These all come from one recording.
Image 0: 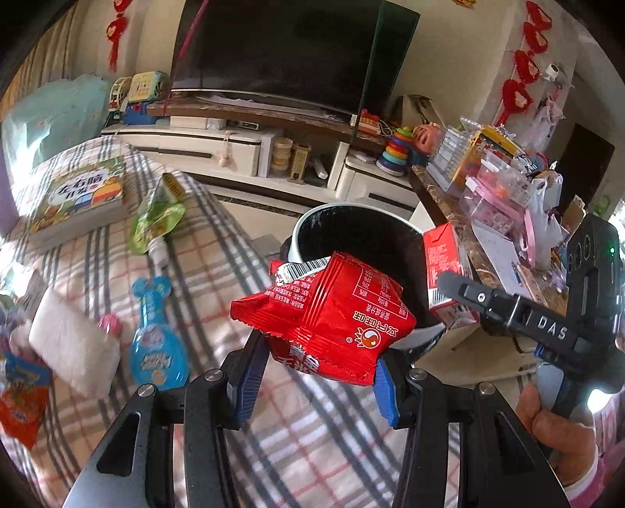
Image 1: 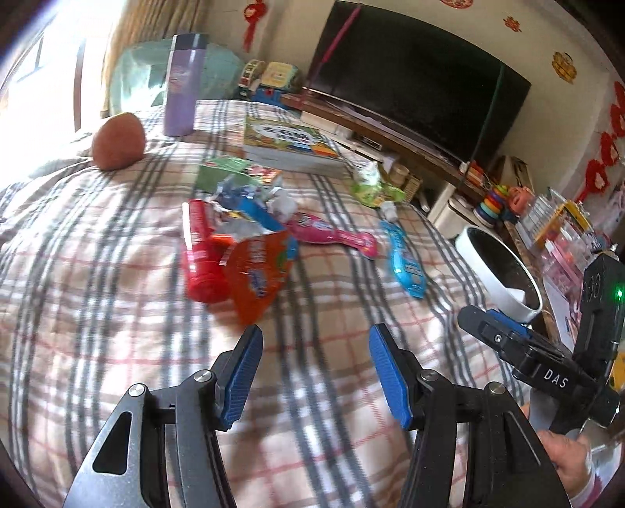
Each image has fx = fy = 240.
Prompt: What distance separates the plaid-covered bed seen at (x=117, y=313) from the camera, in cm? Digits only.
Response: 12.7

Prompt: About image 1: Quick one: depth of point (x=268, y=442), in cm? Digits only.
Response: 11.0

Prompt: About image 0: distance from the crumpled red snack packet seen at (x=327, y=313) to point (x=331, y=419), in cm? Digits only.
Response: 10.2

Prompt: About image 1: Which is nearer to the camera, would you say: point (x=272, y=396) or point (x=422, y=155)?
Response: point (x=272, y=396)

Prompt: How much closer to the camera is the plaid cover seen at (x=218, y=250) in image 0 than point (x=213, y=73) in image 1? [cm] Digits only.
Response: 88.8

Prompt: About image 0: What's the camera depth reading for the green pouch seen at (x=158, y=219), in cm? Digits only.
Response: 20.5

